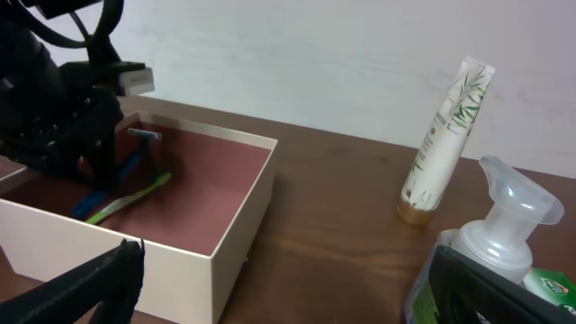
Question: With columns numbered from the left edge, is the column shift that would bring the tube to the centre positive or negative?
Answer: negative

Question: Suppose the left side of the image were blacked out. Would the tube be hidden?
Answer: no

